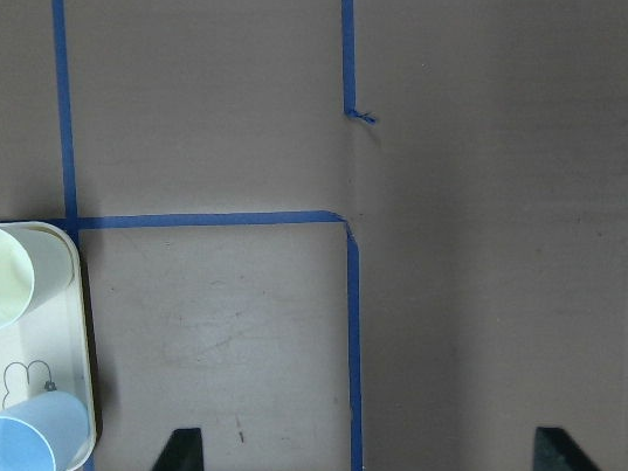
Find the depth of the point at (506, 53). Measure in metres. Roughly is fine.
about 0.45m
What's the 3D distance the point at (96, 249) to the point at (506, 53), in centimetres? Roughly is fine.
about 39cm
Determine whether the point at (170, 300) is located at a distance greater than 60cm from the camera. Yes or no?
no
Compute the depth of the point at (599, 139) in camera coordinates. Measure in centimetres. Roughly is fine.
about 45cm
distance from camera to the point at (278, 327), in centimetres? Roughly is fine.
about 48cm
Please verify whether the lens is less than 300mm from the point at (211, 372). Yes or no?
no
